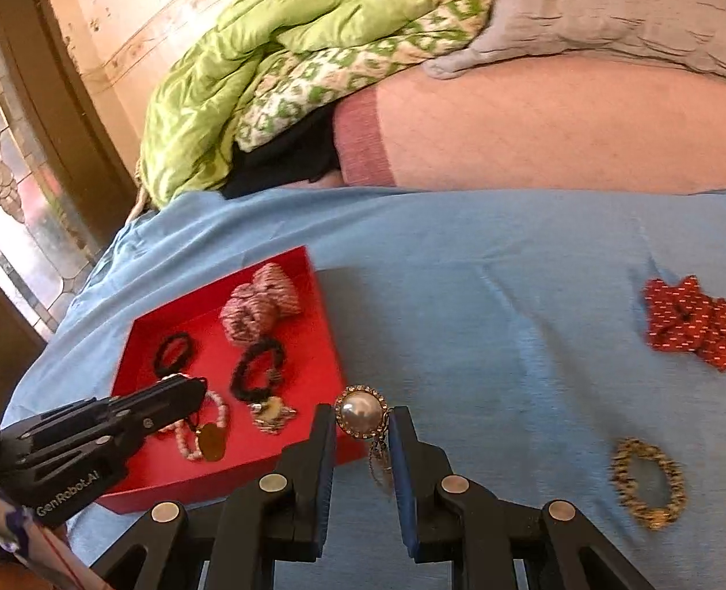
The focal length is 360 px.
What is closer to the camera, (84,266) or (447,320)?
(447,320)

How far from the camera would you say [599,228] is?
12.86 inches

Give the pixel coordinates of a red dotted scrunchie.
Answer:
[690,323]

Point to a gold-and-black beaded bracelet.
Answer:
(649,482)

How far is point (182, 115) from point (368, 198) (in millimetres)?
422

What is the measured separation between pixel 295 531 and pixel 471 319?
0.809 feet

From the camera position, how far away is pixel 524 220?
1.221 feet

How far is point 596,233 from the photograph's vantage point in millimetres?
320

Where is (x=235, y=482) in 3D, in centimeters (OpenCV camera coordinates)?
(-8.6, 12.4, 20.2)

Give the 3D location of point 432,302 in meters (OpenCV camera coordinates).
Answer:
(0.062, 0.006, 0.312)

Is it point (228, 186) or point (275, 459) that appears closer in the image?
point (275, 459)

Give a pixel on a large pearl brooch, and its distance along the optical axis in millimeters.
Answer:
(361, 410), 121 millimeters

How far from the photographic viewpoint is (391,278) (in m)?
0.354

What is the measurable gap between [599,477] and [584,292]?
6.55 inches

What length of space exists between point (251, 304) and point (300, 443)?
9.64 inches

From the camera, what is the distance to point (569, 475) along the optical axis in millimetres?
166

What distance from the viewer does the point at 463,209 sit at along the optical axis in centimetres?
42.4

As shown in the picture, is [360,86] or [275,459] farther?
[360,86]

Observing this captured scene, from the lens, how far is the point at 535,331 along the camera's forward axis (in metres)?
0.253

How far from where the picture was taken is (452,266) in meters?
0.343
